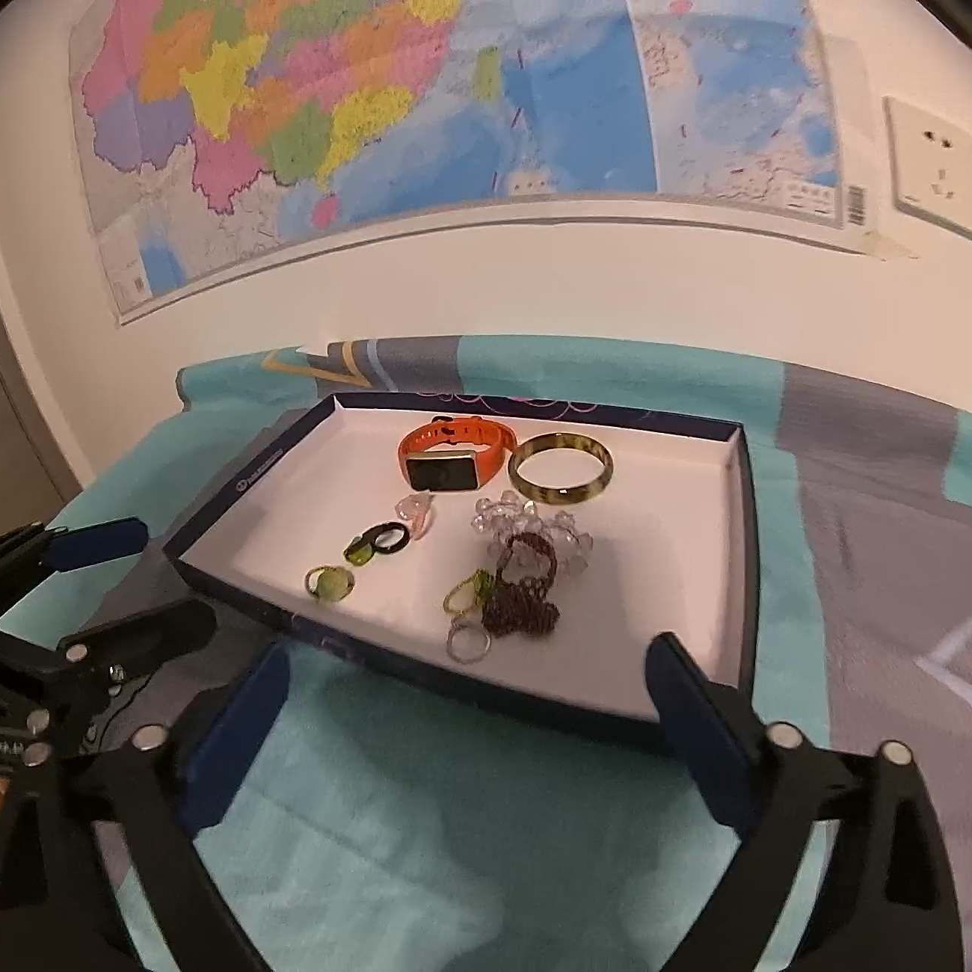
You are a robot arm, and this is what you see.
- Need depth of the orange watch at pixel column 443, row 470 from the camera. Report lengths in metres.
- around 0.26 metres
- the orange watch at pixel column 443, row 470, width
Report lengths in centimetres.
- around 6 centimetres
